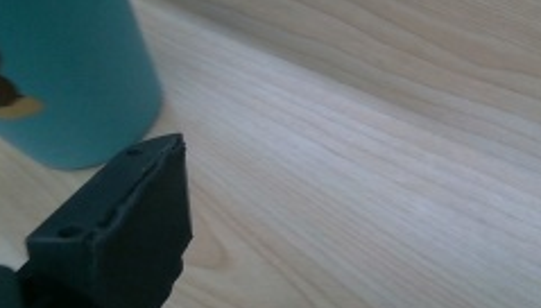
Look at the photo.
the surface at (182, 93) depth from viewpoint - 214 mm
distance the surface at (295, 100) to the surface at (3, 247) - 119 mm
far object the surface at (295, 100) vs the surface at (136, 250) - The surface at (295, 100)
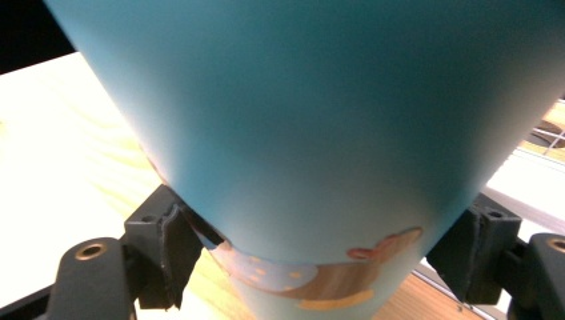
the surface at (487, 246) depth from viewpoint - 69 mm
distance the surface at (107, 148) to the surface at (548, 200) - 362 mm
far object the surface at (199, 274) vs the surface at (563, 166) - The surface at (563, 166)
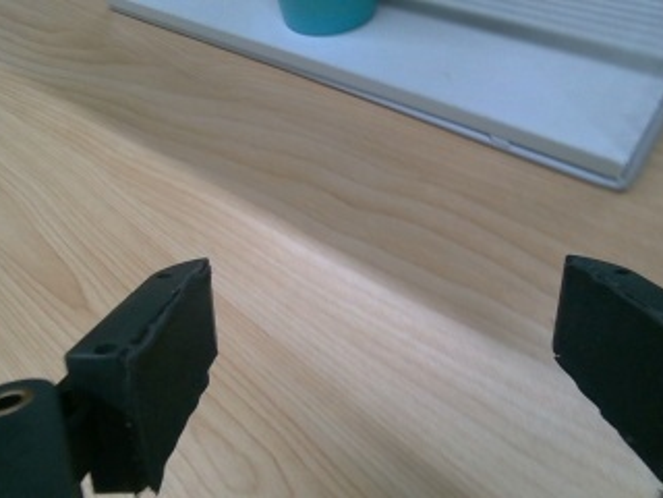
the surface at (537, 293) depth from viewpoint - 172 mm
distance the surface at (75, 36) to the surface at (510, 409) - 387 mm
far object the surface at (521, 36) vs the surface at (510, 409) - The surface at (521, 36)
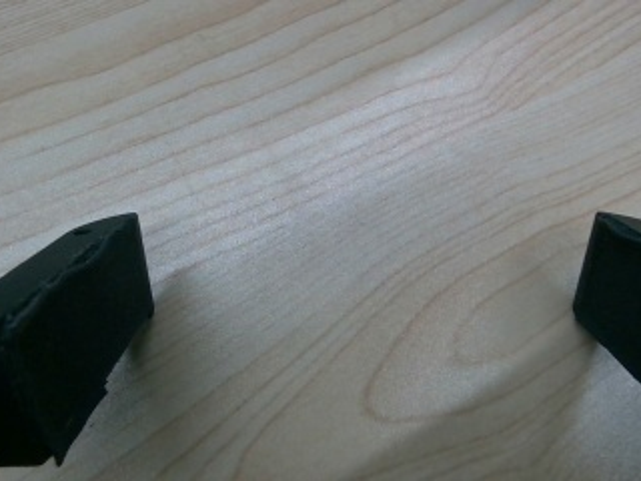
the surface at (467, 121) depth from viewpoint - 120 mm
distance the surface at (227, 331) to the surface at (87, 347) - 34 mm
